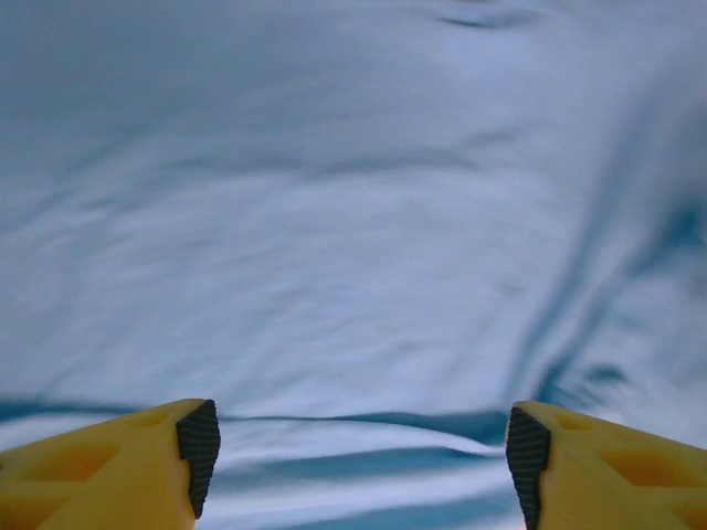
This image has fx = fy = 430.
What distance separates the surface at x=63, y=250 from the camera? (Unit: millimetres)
184 millimeters
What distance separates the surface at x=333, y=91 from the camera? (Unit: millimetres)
216 millimeters
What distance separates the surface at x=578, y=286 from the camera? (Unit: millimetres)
278 millimeters
